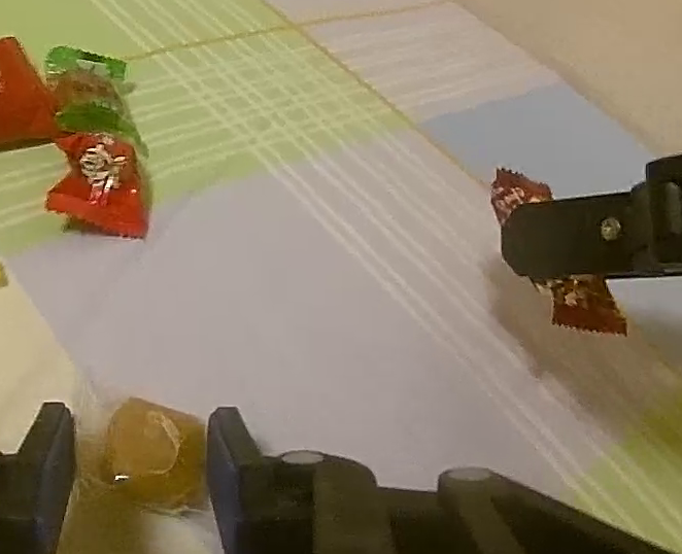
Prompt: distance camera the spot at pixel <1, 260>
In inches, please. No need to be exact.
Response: Around 8 in

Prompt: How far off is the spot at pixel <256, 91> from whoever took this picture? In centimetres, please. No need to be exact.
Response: Around 29 cm

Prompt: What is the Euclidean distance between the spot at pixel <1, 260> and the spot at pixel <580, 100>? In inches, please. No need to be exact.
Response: Around 11 in

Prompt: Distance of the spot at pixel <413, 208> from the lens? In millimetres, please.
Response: Around 275 mm

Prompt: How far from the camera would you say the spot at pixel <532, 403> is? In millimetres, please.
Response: Around 231 mm

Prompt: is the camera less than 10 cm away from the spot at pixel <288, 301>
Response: No

